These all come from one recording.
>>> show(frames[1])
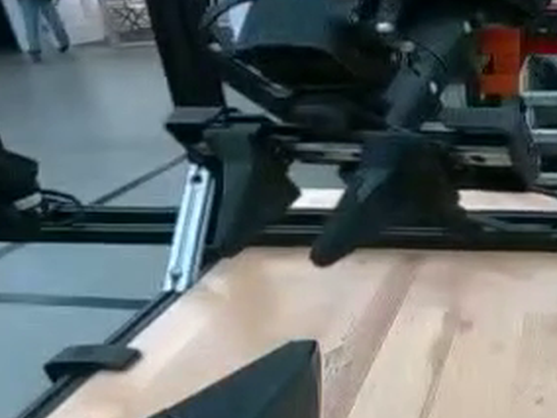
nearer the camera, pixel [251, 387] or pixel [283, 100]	pixel [251, 387]
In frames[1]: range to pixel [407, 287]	25.5 in
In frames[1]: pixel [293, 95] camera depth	14.0 in
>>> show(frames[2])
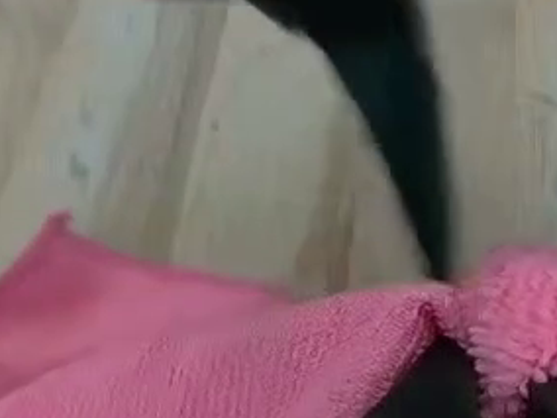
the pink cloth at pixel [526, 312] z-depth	3.4 in
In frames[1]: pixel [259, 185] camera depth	14.8 in
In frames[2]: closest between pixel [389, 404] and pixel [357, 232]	pixel [389, 404]
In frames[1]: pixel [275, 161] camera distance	15.0 in
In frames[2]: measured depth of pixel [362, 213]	9.4 in
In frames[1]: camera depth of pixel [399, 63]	13.4 in
